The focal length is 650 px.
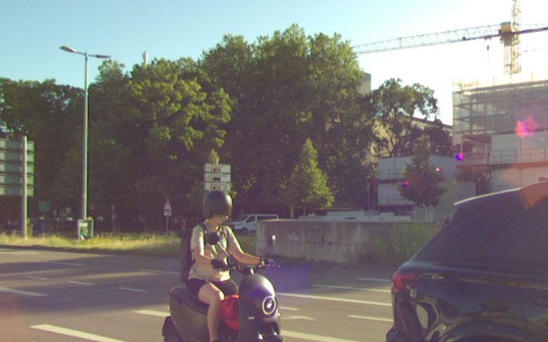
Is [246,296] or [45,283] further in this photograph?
[45,283]

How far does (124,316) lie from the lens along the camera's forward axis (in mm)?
9751

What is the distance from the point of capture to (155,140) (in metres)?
60.7

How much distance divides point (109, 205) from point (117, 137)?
23.0 feet

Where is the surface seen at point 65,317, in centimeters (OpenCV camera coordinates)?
(-305, 211, 975)

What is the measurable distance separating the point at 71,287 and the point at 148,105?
2402 inches

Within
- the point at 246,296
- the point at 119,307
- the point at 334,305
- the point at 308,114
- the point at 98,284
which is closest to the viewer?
the point at 246,296

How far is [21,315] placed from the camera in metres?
10.1

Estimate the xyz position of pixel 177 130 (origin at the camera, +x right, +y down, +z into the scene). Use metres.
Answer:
(-9.31, -3.77, 64.82)

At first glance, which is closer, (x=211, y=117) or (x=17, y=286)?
(x=17, y=286)

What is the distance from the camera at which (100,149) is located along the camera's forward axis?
61.6 m

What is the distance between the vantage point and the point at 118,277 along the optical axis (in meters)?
16.0

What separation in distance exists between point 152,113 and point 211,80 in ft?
33.7

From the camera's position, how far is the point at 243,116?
78.7 m

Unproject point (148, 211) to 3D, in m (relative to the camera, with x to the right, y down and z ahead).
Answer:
(-12.00, 3.91, 64.18)

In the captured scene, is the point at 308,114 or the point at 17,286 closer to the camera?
the point at 17,286

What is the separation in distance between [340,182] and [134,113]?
2604 cm

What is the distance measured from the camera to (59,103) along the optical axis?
80819mm

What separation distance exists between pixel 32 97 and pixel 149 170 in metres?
18.1

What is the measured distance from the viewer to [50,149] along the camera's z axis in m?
77.5

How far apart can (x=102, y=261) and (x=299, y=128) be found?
57677 mm

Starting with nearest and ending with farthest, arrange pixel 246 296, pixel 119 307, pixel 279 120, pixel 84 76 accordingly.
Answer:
pixel 246 296, pixel 119 307, pixel 84 76, pixel 279 120

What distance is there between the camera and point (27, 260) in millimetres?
23305
